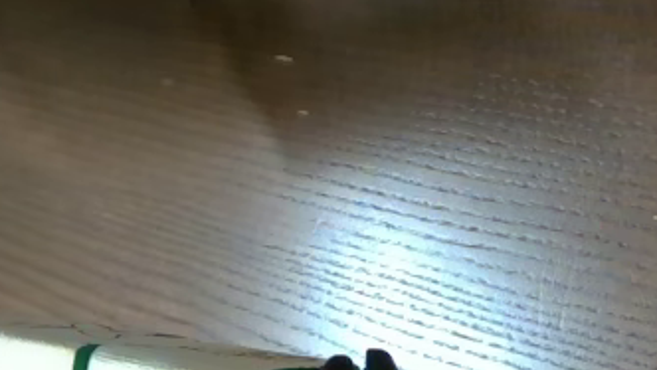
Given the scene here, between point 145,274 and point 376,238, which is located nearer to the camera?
point 376,238

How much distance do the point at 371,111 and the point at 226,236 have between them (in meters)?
0.07

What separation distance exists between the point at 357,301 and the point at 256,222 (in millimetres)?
42

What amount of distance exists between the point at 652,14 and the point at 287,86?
10.3 cm

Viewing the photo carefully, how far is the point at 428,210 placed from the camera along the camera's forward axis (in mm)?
193

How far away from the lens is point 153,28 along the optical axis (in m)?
0.21

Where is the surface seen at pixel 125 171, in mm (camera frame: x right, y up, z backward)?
(-72, 5, -229)

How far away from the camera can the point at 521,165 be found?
0.18 meters

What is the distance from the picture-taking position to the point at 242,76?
0.671 feet

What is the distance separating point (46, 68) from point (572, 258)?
189 millimetres

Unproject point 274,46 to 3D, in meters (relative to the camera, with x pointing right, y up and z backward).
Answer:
(-0.017, 0.043, -0.198)

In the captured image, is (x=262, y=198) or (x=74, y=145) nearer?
(x=262, y=198)

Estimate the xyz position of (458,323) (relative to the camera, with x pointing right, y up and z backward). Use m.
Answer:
(0.040, -0.043, -0.198)

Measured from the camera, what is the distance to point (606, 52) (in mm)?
166

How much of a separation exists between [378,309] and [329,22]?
91mm

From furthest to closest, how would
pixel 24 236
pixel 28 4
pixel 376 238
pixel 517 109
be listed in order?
pixel 24 236, pixel 28 4, pixel 376 238, pixel 517 109

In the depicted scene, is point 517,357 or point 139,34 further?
point 139,34

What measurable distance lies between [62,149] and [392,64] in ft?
0.42

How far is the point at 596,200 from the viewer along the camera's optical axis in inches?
6.90

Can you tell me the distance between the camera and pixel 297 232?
0.21 m

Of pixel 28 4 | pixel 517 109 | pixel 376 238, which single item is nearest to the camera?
pixel 517 109

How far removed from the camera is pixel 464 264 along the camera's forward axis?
19.3cm

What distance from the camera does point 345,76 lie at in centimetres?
19.2
